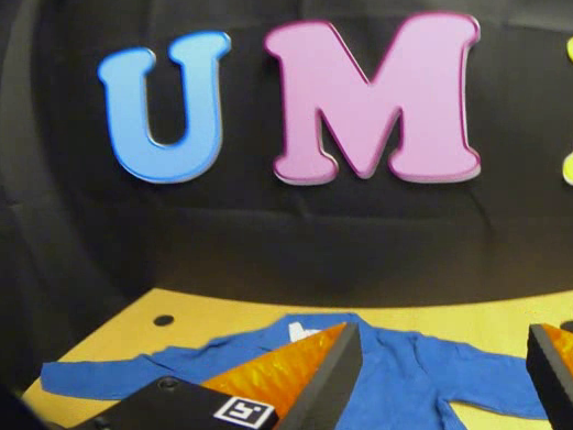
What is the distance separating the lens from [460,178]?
0.476 m

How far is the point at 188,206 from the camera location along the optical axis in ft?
2.155

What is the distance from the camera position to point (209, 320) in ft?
2.229

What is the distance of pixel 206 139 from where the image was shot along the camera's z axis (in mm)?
586

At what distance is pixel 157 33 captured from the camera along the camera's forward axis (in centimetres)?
56.0

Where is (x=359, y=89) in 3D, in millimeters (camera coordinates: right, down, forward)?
(97, -207, 479)

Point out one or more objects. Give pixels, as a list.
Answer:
- desk (548,318)

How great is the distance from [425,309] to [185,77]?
0.631m

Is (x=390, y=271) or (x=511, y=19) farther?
(x=390, y=271)

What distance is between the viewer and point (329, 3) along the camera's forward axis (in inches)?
17.73

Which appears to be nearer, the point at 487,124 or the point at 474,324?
the point at 487,124

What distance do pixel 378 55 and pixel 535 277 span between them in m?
0.510

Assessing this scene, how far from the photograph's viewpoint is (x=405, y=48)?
43.3 centimetres

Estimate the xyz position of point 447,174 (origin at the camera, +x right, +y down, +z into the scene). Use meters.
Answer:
(0.237, -0.068, 0.480)

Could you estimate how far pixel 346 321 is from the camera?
23.72 inches

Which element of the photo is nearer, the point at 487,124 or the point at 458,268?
the point at 487,124

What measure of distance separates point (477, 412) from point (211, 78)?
0.670 metres

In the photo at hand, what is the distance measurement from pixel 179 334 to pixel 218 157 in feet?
1.243
